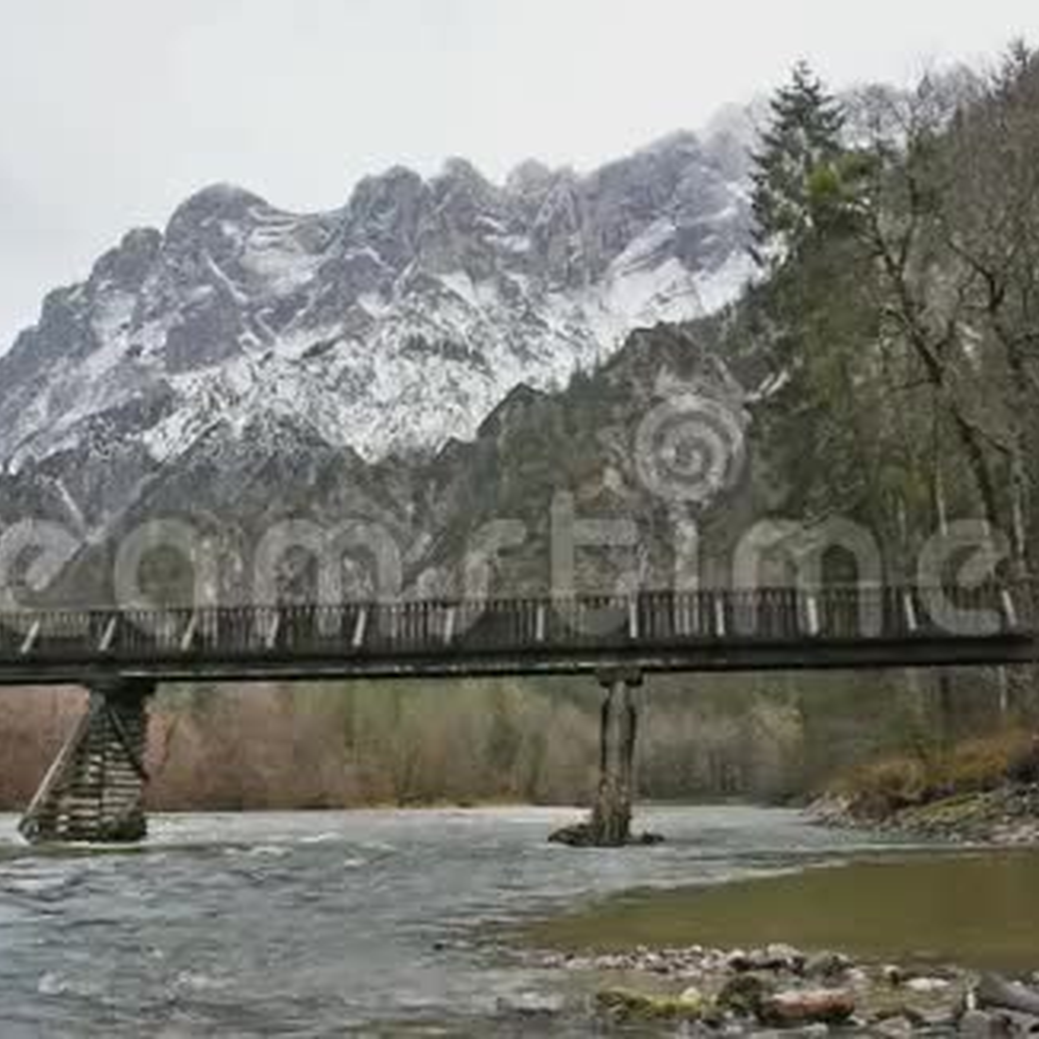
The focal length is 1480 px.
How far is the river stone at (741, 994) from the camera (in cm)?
875.0
